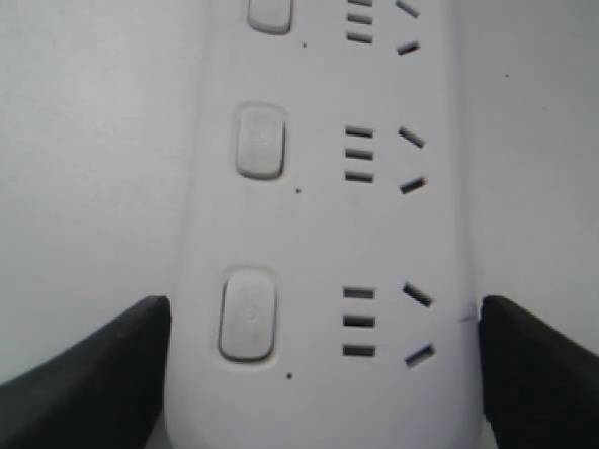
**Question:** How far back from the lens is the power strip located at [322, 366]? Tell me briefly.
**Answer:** Around 11 centimetres.

